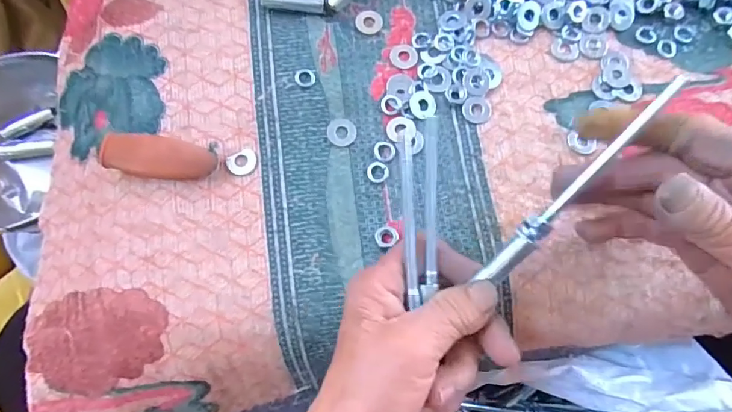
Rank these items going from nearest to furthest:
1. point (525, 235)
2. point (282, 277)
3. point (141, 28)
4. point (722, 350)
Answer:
point (525, 235), point (282, 277), point (141, 28), point (722, 350)

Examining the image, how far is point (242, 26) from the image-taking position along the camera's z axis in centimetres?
31.1

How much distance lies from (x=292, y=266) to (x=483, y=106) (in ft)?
0.528

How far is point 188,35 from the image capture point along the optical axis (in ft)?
1.009

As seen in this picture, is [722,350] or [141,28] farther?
[722,350]

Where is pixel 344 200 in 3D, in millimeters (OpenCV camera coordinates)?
(-13, -4, 290)

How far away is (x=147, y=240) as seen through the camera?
282 mm

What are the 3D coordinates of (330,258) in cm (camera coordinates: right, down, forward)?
(-2.1, 3.2, 28.0)

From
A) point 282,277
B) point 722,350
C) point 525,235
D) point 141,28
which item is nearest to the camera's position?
point 525,235

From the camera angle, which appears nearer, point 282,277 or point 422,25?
point 282,277

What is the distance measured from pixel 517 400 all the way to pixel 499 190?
20.1cm

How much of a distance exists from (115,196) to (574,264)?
286 mm

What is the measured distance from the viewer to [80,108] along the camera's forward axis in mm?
320

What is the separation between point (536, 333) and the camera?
28.3cm

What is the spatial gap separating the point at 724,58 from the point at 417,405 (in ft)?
1.015

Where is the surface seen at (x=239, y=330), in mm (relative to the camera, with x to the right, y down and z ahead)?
(-74, 73, 270)

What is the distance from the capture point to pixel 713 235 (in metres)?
0.196

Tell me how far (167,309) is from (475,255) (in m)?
0.186

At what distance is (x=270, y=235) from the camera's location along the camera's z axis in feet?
0.928

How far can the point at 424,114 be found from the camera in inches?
11.98

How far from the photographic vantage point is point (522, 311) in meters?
0.276

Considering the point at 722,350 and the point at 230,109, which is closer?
the point at 230,109

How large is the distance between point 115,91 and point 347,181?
16.6cm
